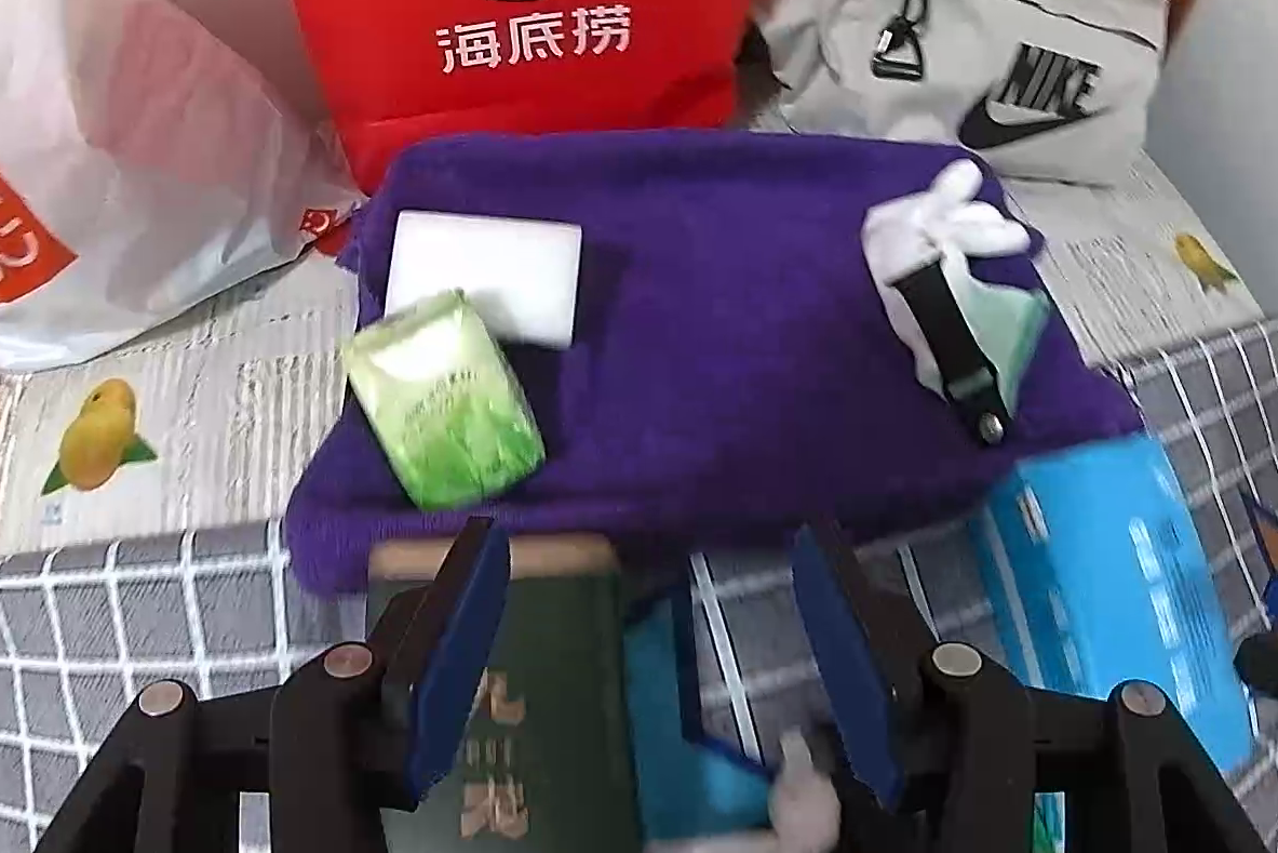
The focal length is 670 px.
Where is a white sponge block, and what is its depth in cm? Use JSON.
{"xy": [490, 272], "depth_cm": 26.7}
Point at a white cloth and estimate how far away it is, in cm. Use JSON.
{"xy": [775, 842], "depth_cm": 17.7}
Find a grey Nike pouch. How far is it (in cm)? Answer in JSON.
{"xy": [977, 45], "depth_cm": 32.5}
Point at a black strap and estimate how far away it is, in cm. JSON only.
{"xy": [945, 330], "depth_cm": 29.1}
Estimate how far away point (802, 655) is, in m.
0.23
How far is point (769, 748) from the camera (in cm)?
21.1
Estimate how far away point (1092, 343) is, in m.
0.33
